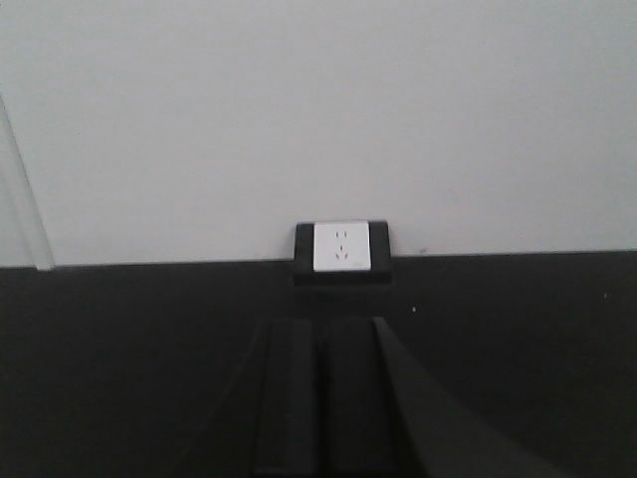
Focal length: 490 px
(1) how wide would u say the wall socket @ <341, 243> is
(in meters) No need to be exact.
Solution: 0.09 m.
